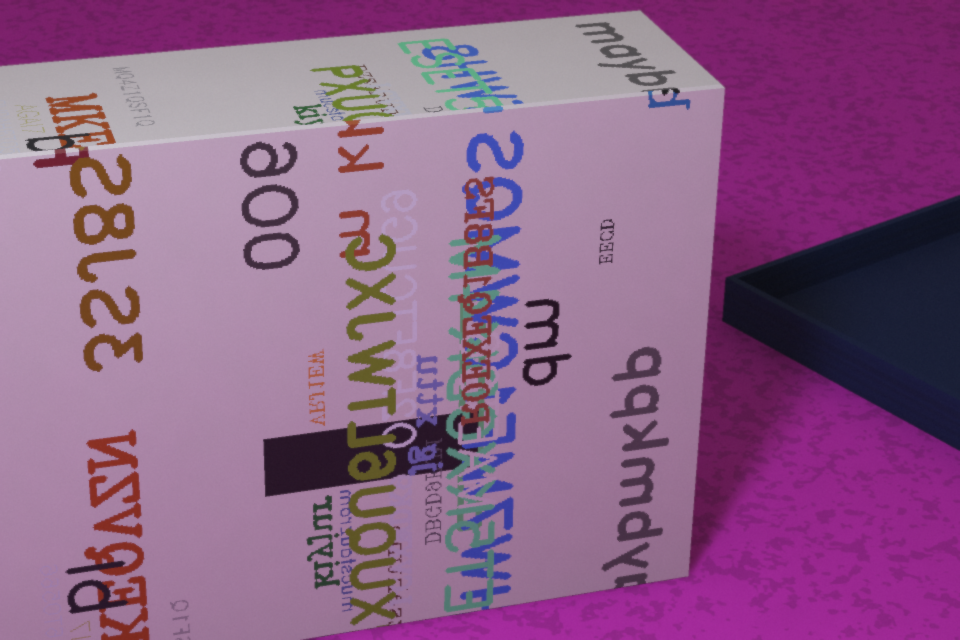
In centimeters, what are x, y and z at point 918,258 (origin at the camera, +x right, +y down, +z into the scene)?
(16.8, -2.4, 81.8)

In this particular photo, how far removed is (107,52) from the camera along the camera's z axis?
1.01 meters

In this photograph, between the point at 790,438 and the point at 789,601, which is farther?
the point at 790,438

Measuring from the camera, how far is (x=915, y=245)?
82.5cm

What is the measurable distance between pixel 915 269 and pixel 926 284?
0.01 m

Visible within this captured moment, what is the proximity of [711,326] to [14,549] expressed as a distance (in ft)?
0.99

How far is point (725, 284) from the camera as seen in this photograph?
76.8 cm

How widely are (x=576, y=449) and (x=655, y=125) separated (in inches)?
3.82

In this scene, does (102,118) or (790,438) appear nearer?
(102,118)

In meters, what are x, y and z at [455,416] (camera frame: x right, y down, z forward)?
(-0.007, 0.026, 0.579)

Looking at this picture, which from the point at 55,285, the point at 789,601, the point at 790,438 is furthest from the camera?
the point at 790,438

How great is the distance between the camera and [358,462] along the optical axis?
22.71 inches

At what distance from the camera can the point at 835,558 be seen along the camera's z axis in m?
0.64

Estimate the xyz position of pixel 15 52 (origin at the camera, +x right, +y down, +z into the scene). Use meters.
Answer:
(-0.219, -0.126, 1.007)

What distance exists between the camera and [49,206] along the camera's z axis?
51.7 centimetres

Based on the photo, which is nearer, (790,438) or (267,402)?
(267,402)

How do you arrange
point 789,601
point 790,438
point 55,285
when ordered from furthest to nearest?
point 790,438
point 789,601
point 55,285

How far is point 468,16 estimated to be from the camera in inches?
41.82

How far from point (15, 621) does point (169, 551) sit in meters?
0.04

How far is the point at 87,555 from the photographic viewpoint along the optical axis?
1.853ft

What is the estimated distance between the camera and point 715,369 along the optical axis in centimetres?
74.3

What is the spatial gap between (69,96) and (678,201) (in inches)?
6.35

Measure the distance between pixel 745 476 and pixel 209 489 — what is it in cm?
19.3
